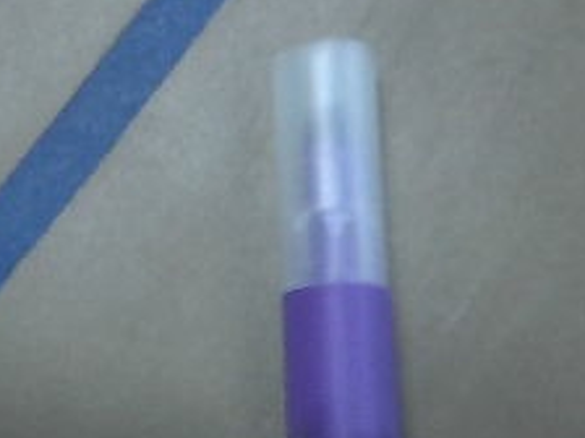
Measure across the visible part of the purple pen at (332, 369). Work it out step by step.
Physical span: about 1.5 cm
Endpoints: (286, 372), (396, 365)
Span in the image = sqrt((396 - 286)^2 + (372 - 365)^2) = 110 px
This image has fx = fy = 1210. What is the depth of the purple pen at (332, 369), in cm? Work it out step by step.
Depth = focal length * physical span / span in the image = 1210 * 1.5 / 110 = 16.5 cm
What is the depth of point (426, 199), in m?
0.179
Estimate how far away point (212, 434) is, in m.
0.171
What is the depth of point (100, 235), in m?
0.181
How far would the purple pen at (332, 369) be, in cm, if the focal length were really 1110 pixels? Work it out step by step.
Depth = focal length * physical span / span in the image = 1110 * 1.5 / 110 = 15.1 cm
